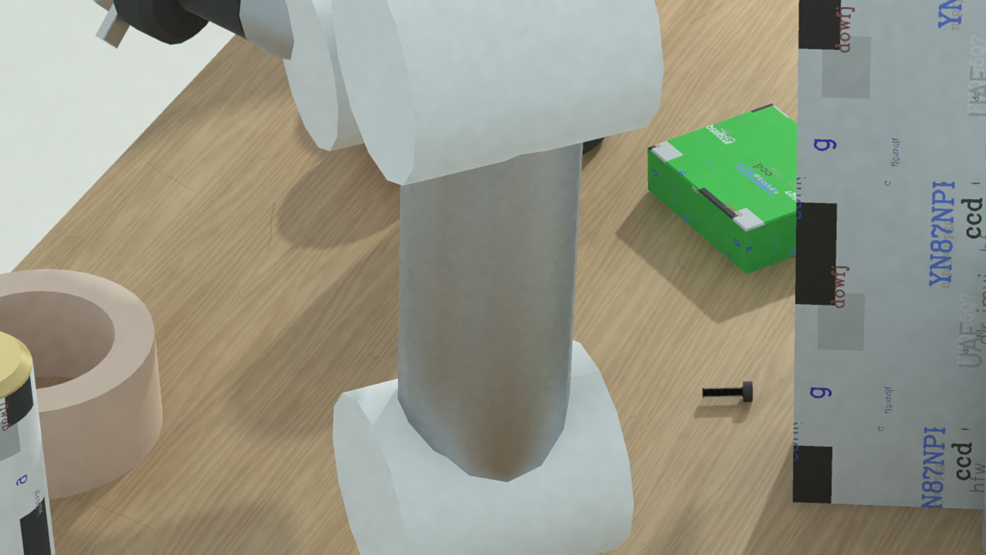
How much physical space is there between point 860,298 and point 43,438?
363mm

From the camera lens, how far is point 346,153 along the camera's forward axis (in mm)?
2046

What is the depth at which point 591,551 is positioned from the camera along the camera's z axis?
156.4 cm

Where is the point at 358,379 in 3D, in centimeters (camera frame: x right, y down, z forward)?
(-6.2, 4.7, 189.0)

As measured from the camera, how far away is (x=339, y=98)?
5.950 ft

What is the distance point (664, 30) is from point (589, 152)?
0.121 metres

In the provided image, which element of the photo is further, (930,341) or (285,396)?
(285,396)

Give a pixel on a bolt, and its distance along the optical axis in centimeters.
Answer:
(731,391), 186.4 centimeters

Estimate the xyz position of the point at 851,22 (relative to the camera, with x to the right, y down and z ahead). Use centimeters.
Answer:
(14.5, -10.3, 166.2)

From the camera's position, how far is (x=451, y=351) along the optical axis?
4.856 feet

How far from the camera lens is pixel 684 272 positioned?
1.952 metres

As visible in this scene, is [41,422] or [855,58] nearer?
[855,58]

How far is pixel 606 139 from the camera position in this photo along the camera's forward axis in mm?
2049

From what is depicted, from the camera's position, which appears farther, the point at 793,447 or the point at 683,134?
the point at 683,134

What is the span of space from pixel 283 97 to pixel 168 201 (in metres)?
0.106

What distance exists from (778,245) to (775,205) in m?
0.019

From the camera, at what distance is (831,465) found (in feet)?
5.874

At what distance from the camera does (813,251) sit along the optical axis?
1.727 meters
